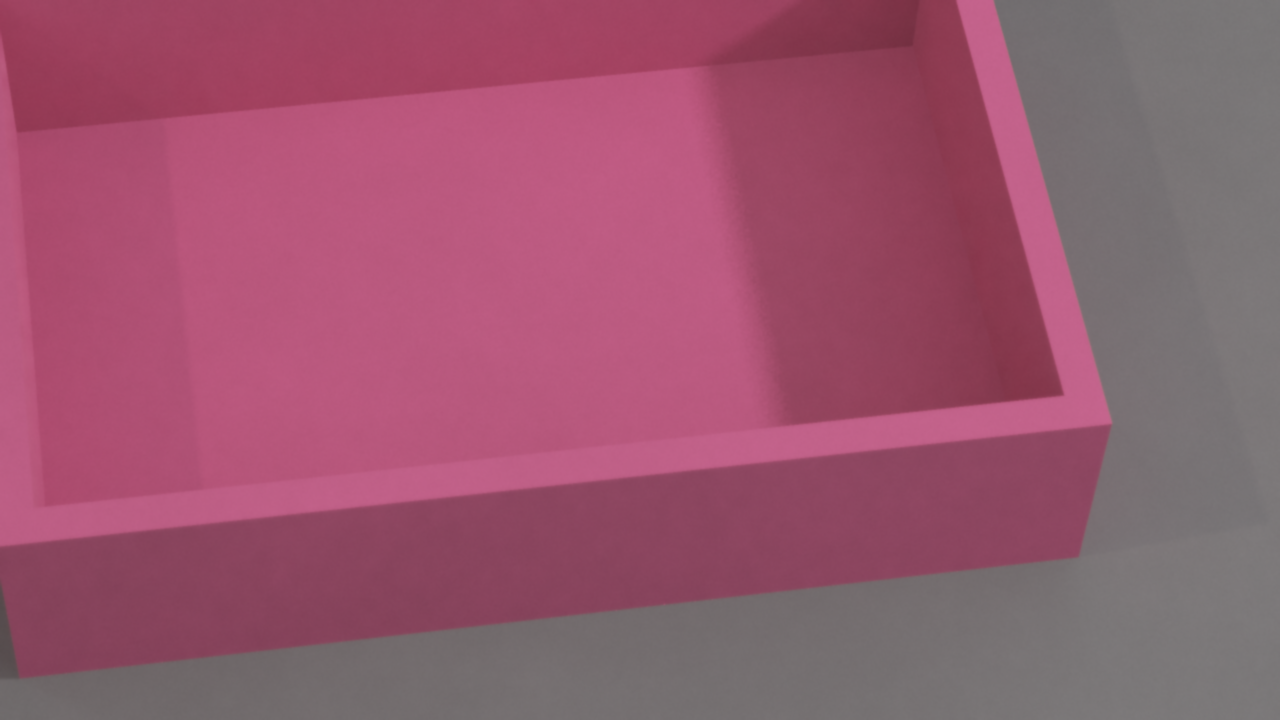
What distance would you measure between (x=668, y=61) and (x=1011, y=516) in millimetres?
103

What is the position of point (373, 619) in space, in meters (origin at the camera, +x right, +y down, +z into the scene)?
(-0.038, 0.037, 0.524)

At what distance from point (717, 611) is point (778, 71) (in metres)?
0.101

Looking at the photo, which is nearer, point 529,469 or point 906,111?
point 529,469

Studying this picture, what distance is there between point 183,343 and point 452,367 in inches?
1.60

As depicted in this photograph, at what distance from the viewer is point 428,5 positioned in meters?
0.567

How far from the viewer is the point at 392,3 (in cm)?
56.6

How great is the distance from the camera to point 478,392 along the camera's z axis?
55.1cm

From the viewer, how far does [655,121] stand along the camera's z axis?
1.911 feet

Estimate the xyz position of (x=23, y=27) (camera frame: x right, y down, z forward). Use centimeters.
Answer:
(-9.3, -5.0, 55.7)

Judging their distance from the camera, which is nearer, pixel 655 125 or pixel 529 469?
pixel 529 469

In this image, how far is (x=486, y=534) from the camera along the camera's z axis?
0.511 metres

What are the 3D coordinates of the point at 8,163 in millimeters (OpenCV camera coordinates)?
(-92, -29, 535)

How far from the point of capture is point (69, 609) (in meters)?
0.510

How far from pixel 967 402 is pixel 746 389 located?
0.109 ft

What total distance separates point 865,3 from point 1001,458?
0.323 ft

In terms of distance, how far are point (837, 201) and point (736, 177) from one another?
16mm

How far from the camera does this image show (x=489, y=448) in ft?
1.788

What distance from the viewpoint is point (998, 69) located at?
550 mm

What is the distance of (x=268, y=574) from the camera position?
511 millimetres
